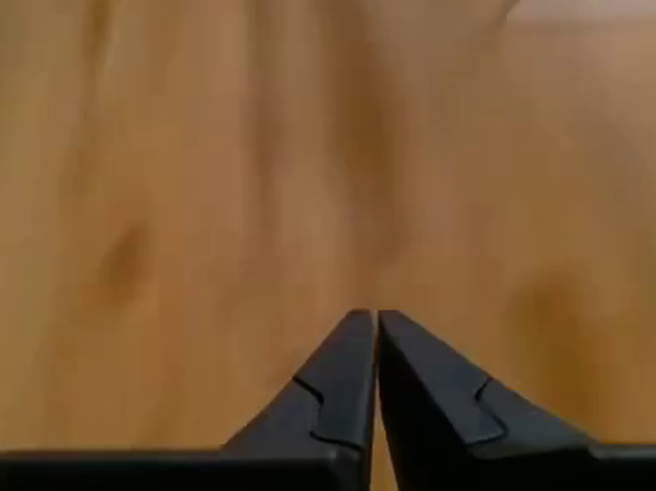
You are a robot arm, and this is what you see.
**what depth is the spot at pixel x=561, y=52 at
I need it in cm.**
34.1 cm

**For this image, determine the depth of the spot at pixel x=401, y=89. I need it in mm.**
326 mm

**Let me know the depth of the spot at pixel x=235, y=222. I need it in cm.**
28.9 cm

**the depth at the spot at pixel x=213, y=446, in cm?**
24.3 cm

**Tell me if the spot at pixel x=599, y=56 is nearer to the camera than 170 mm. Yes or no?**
No

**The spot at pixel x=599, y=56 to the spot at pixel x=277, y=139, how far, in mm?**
212 mm

